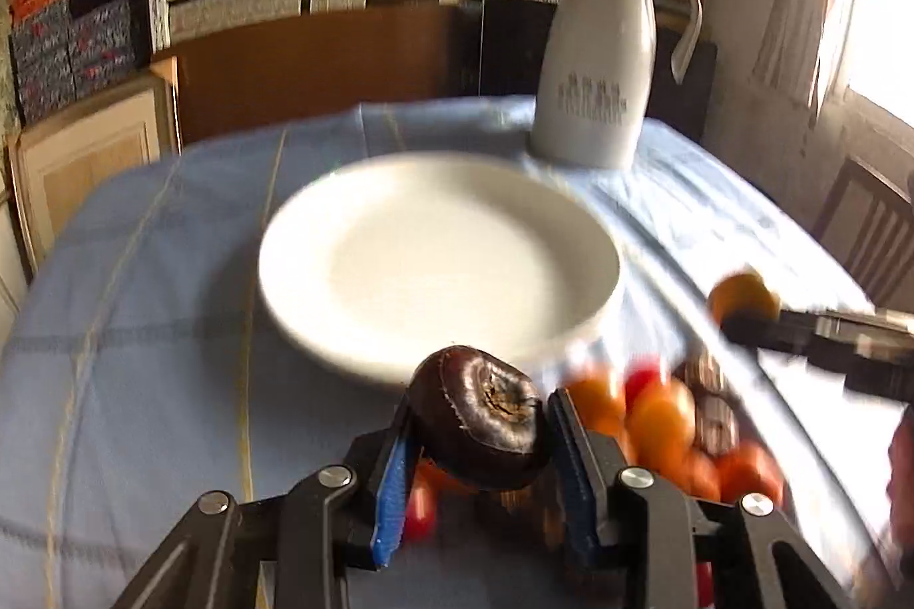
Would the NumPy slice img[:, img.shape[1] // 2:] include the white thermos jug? yes
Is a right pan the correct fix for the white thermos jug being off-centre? yes
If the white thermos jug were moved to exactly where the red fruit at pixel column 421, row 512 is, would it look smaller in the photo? no
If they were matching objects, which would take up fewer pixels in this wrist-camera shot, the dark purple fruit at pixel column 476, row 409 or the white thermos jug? the white thermos jug
